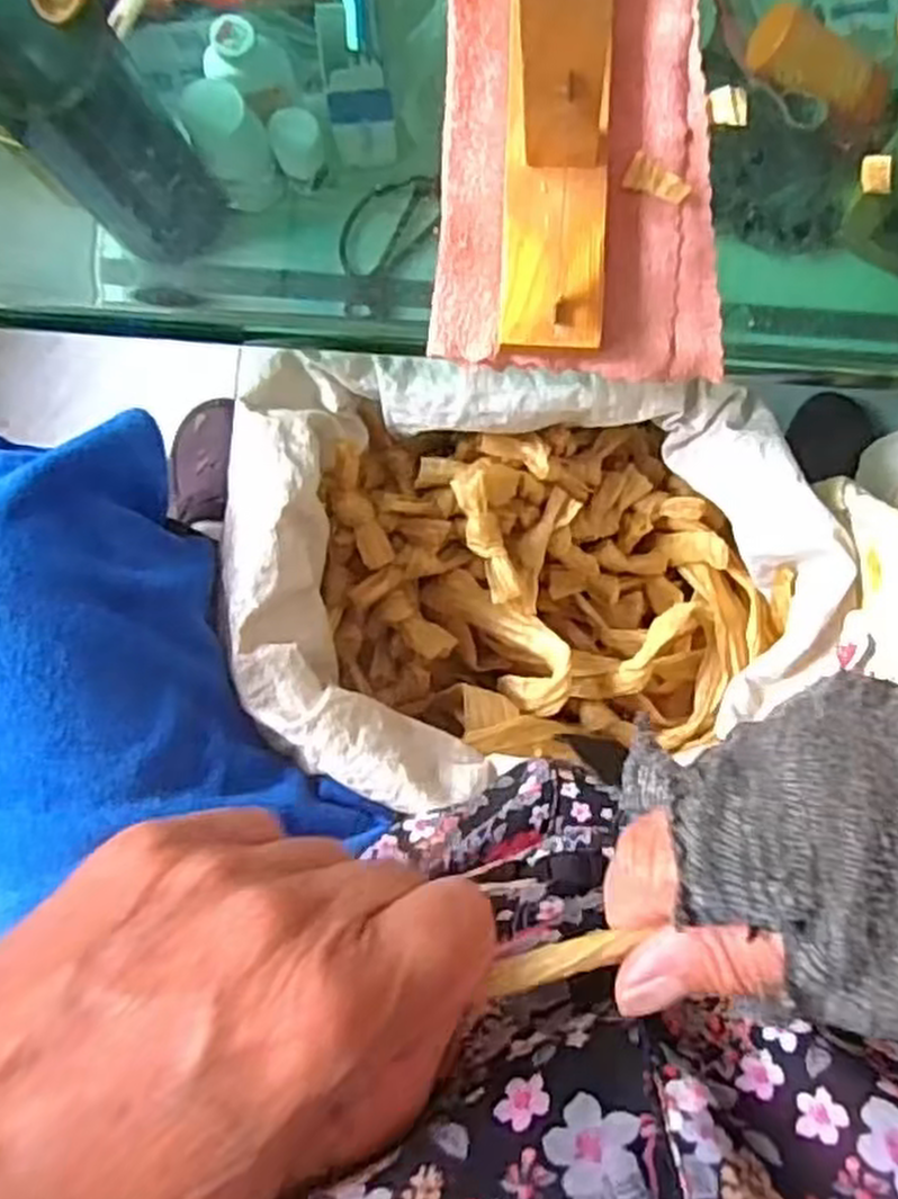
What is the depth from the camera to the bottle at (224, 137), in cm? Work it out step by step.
Edge pixels: (195, 79), (270, 206)
True size across the view ≈ 10.9 cm
Size in the image = √((270 - 195)² + (206 - 79)²) = 147 px
Focal length ≈ 890 px
Depth = focal length × true size / size in the image = 890 × 10.9 / 147 = 66.0 cm
